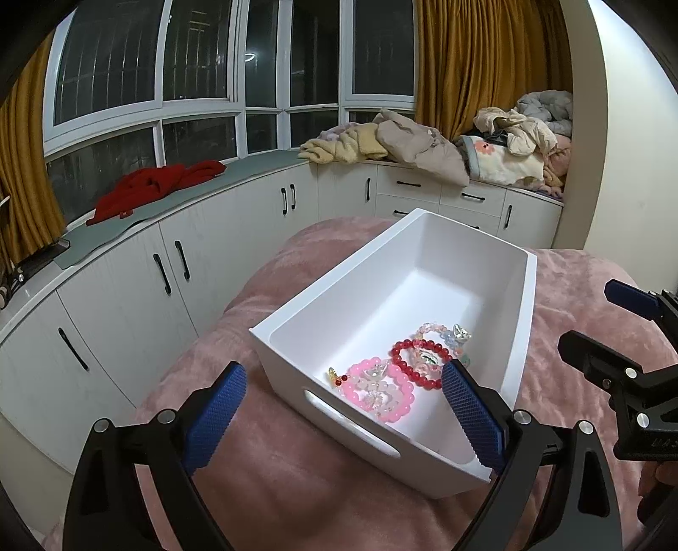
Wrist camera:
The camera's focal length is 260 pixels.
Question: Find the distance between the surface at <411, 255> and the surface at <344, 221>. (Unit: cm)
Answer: 21 cm

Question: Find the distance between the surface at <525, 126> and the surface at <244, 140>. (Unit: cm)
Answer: 176 cm

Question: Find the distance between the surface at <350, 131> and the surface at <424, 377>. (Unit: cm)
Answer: 143 cm

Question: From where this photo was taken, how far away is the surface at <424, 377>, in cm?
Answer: 26 cm

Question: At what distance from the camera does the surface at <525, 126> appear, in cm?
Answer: 87 cm

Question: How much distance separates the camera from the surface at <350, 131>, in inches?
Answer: 50 in

